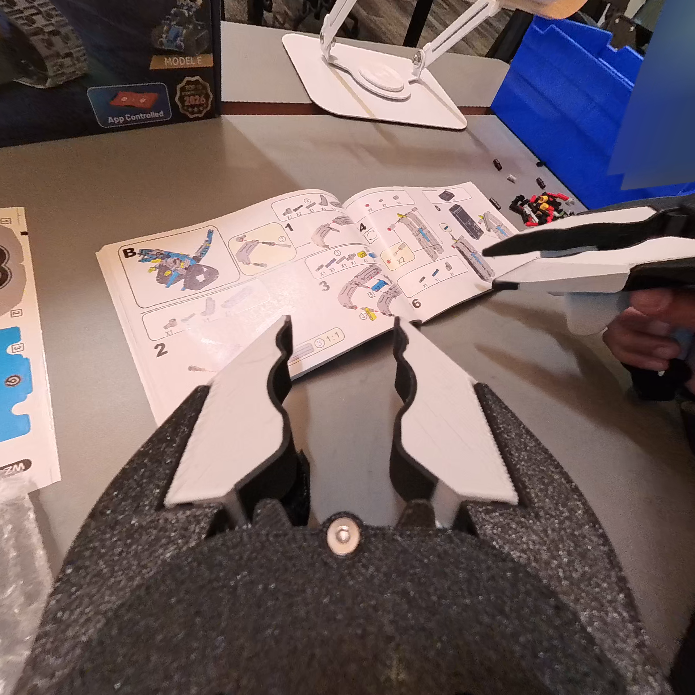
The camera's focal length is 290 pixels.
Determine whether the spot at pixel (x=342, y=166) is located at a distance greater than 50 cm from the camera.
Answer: no
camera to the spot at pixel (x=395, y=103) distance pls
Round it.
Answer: 37 cm
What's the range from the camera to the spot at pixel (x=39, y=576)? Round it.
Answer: 11 cm
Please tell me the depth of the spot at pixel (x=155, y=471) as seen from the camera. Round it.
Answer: 7 cm
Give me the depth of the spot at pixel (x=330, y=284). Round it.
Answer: 19 cm
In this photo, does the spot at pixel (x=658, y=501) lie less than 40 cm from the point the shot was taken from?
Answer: yes
